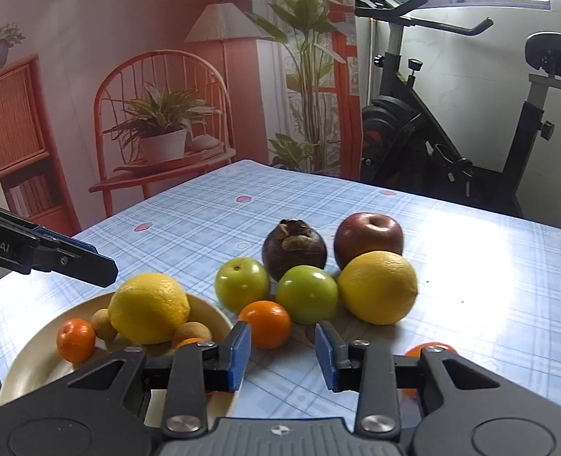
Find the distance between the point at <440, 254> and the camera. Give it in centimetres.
32.6 cm, roughly.
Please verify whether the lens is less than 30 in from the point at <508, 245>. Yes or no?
Yes.
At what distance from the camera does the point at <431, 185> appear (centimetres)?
Roughly 111.4 cm from the viewpoint.
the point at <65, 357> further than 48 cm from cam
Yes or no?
No.
